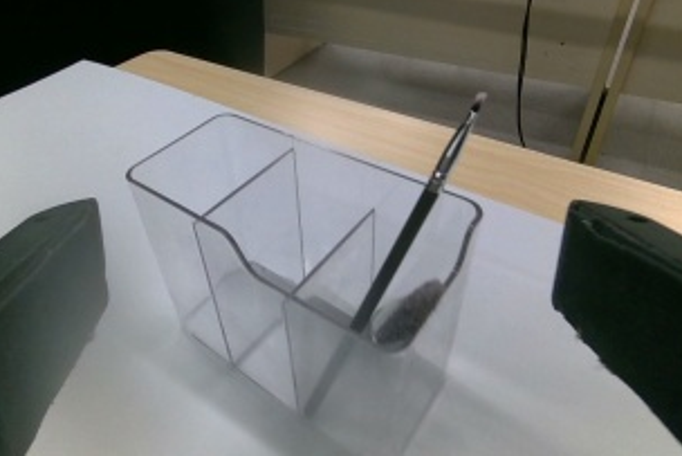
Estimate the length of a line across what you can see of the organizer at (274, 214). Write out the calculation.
Real span ≈ 11.0 cm
Opposite edges: (250, 378), (330, 151)
Apparent span = sqrt((330 - 250)^2 + (378 - 151)^2) = 241 px
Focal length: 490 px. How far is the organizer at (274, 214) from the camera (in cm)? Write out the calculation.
Depth = focal length * real span / apparent span = 490 * 11.0 / 241 = 22.4 cm
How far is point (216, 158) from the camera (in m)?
0.232
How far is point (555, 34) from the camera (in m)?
1.231
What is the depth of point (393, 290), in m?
0.179
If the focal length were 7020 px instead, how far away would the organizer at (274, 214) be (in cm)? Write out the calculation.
Depth = focal length * real span / apparent span = 7020 * 11.0 / 241 = 320.4 cm
